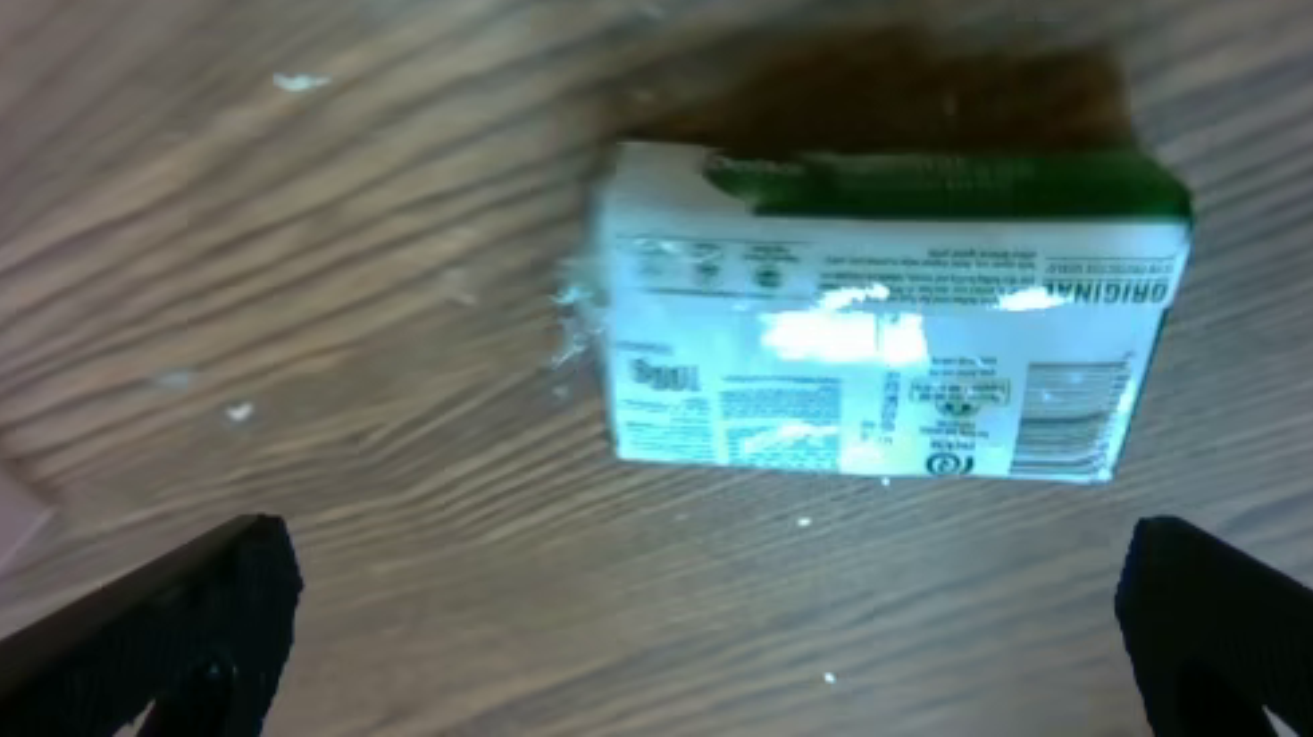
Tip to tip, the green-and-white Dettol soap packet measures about 81 mm.
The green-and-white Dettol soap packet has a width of 54 mm.
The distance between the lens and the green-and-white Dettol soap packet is 128 mm.
